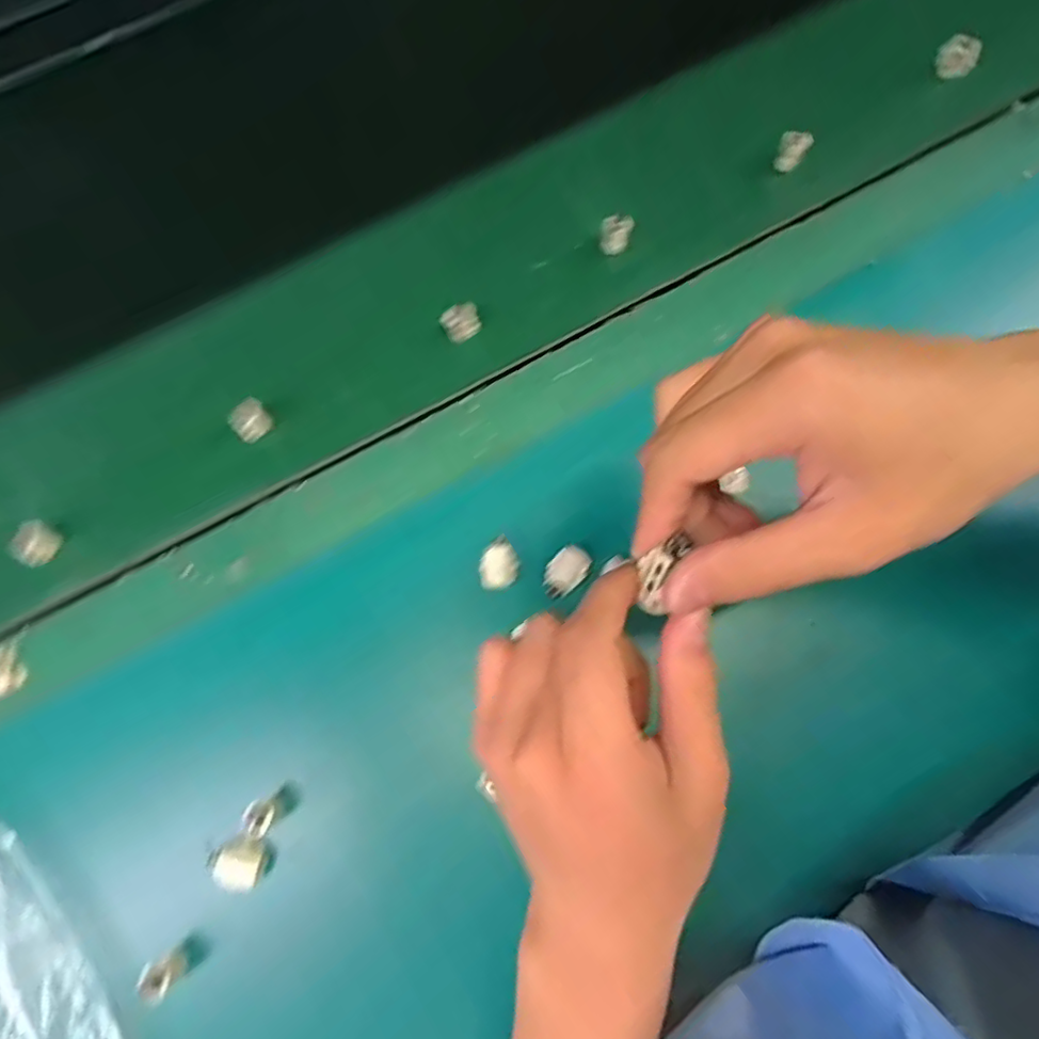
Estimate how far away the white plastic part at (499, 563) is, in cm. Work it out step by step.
Edges: (501, 535), (501, 590)
True size ≈ 3.1 cm
Size in pixels = 590 − 535 = 55 px
Focal length ≈ 640 px
Distance = focal length × true size ÷ size in pixels = 640 × 3.1 ÷ 55 = 36.1 cm
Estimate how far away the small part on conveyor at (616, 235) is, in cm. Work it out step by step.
Edges: (615, 214), (615, 256)
True size ≈ 2.8 cm
Size in pixels = 256 − 214 = 42 px
Distance = focal length × true size ÷ size in pixels = 640 × 2.8 ÷ 42 = 42.7 cm
